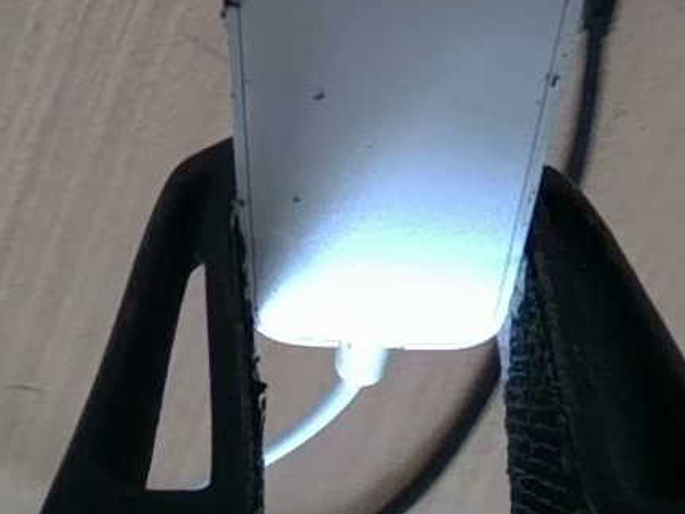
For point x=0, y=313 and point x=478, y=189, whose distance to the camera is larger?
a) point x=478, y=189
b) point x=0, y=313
b)
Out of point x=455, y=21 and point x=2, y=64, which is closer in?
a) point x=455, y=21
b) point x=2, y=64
a)
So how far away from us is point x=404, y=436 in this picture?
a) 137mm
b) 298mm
b)
